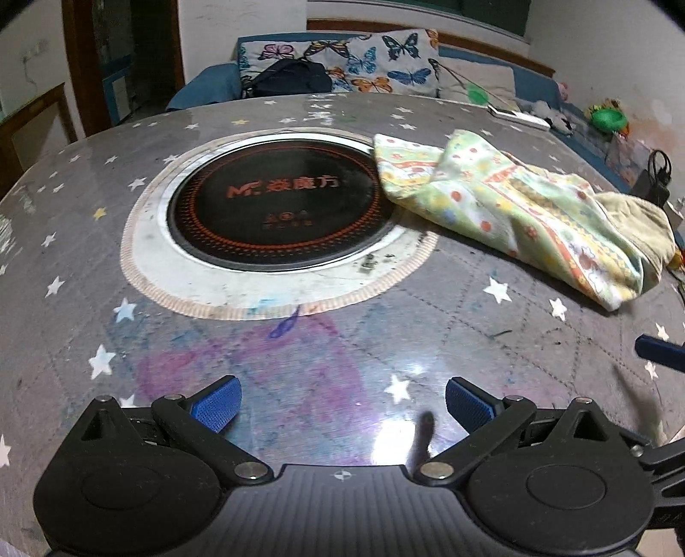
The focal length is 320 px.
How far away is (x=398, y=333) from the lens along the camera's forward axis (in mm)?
193

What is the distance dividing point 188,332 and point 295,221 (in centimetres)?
12.8

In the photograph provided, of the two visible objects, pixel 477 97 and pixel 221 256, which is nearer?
pixel 221 256

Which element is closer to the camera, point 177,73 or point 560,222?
point 560,222

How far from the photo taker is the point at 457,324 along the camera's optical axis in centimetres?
20.0

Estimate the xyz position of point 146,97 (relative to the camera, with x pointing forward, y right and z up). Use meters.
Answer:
(2.470, -2.188, 2.272)

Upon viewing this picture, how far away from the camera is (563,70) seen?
1641mm

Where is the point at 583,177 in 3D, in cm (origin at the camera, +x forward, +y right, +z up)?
(40.9, 41.2, 21.7)

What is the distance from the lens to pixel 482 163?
0.926ft

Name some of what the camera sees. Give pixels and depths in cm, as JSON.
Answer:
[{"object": "star-patterned table", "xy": [300, 351], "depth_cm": 18.2}, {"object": "round black cooktop", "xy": [278, 205], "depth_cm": 27.3}, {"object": "crumpled light-green printed garment", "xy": [513, 205], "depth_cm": 22.8}]

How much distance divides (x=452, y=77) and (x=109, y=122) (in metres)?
2.44

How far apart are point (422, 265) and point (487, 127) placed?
1.371 feet

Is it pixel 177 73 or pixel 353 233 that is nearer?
pixel 353 233

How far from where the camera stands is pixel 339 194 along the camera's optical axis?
28.9 centimetres

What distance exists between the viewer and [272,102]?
462 millimetres

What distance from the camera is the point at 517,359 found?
0.19m

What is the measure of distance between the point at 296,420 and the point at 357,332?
6.4 cm

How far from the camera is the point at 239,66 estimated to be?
4.287ft
